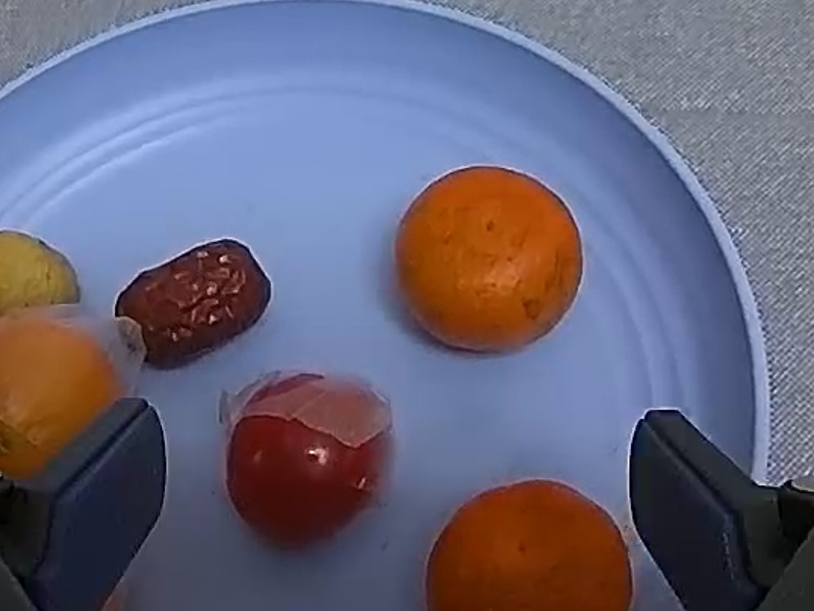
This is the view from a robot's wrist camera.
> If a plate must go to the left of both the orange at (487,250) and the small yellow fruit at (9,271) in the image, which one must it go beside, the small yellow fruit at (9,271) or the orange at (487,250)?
the small yellow fruit
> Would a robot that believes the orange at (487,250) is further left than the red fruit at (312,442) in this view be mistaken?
yes
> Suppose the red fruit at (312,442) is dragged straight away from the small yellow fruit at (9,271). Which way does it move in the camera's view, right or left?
right
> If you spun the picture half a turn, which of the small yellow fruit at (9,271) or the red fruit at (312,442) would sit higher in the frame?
the red fruit
